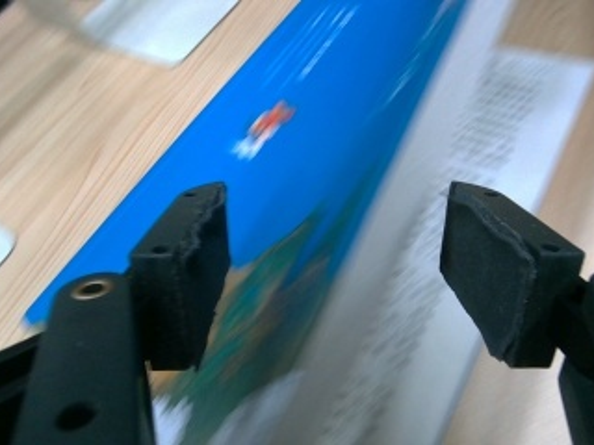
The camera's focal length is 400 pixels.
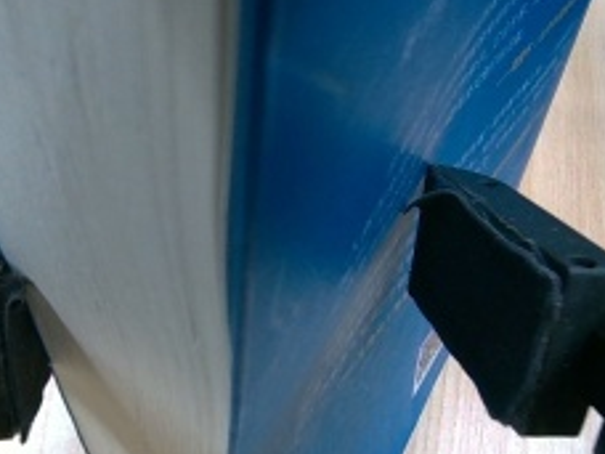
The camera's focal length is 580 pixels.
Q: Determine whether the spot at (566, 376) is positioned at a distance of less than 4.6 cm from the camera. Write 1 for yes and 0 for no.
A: 0
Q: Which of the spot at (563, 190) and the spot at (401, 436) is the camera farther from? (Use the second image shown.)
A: The spot at (563, 190).
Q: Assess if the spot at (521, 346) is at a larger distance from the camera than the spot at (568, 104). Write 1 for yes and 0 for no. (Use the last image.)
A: 0
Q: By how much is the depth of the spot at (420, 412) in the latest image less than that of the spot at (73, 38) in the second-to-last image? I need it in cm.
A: 14.6 cm.
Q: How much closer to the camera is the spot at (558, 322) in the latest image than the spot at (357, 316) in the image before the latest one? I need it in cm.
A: 9.9 cm.
